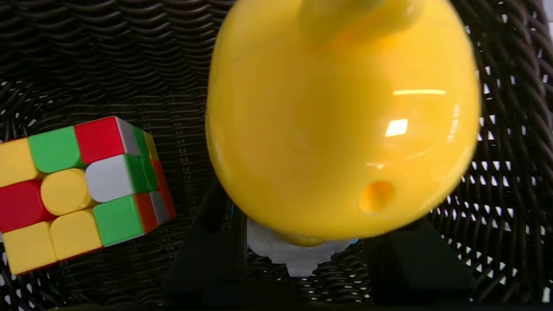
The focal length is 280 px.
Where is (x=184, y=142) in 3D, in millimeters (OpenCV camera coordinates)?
(-60, -7, 186)

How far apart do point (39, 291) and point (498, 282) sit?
248 mm

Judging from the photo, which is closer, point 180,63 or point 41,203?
point 41,203

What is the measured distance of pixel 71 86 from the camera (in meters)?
0.167

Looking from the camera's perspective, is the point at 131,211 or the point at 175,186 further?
the point at 175,186

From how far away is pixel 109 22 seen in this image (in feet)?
0.431

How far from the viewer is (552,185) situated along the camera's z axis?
0.398 feet

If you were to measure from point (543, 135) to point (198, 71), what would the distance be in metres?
0.180

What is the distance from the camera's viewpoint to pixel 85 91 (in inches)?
6.86

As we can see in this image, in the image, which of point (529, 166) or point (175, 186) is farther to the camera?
point (175, 186)

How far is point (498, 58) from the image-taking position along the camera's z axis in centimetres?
13.5

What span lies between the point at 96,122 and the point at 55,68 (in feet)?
0.198

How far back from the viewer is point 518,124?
13.1 cm

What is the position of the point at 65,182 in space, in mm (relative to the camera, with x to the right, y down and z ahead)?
(-91, 13, 120)

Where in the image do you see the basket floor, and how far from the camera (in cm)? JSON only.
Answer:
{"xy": [108, 65], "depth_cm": 15.8}

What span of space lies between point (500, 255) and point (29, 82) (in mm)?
274

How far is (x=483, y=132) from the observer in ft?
0.488

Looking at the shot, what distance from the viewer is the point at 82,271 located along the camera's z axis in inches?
6.80
